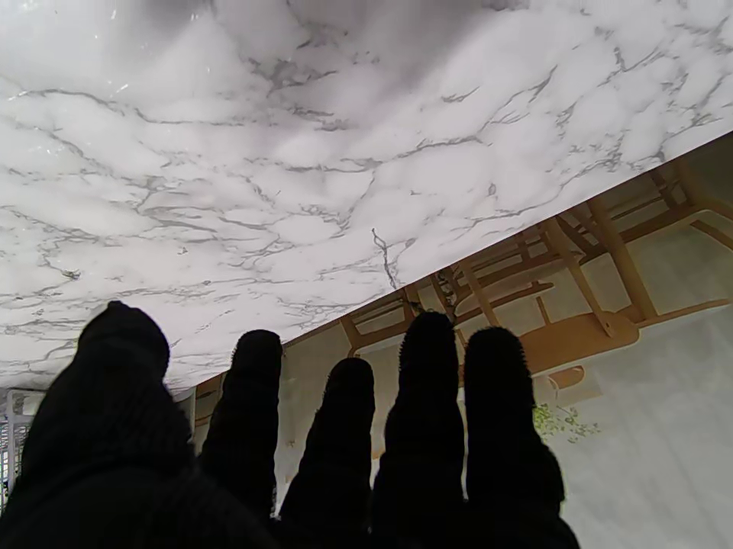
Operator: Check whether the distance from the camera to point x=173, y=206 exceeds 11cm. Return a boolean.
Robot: true
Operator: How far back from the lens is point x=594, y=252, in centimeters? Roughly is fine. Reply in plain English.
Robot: The distance between the lens and point x=594, y=252 is 62cm.
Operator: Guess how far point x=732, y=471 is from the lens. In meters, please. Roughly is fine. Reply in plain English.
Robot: Point x=732, y=471 is at a depth of 0.46m.
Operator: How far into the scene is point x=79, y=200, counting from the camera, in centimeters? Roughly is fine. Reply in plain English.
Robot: From the lens, point x=79, y=200 is about 18cm away.
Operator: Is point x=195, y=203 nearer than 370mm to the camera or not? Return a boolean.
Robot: true
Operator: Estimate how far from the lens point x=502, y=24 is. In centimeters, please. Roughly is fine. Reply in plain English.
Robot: Point x=502, y=24 has a depth from the camera of 18cm.
